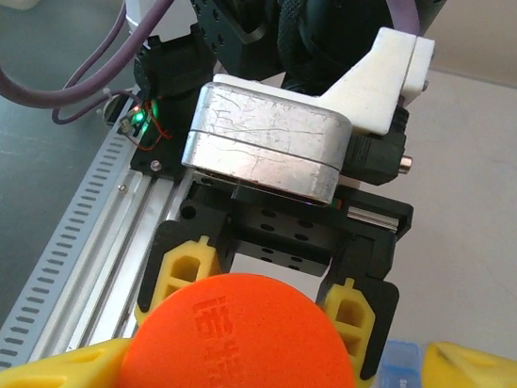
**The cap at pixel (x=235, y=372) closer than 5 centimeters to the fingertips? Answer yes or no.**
yes

